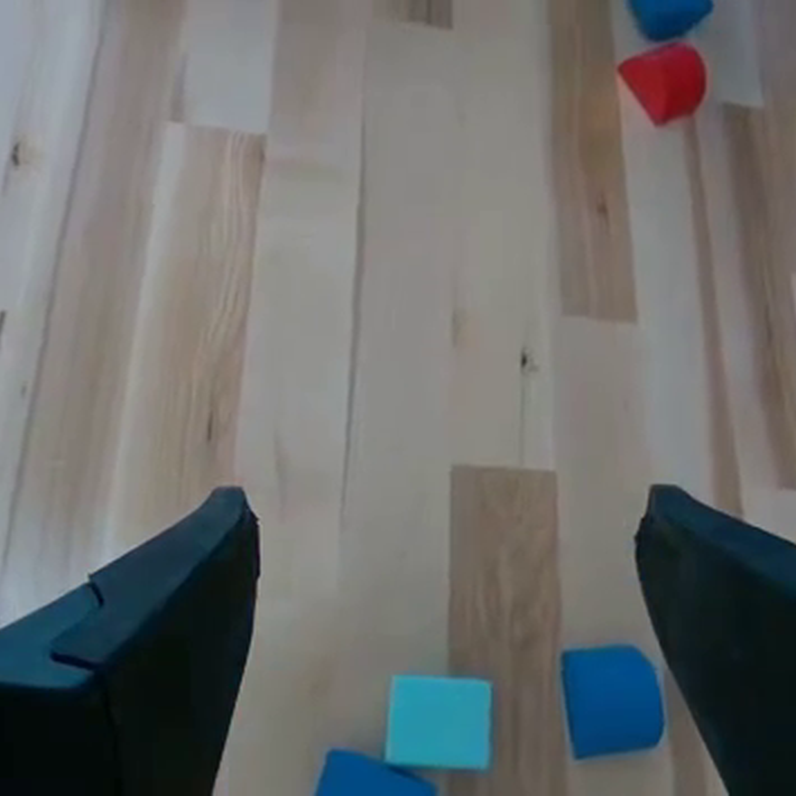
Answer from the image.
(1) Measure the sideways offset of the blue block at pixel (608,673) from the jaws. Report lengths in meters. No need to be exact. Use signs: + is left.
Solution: -0.08
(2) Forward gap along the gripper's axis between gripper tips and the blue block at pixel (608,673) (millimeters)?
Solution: 124
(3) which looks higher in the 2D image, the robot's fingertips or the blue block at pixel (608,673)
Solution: the robot's fingertips
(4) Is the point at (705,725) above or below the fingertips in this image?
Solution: below
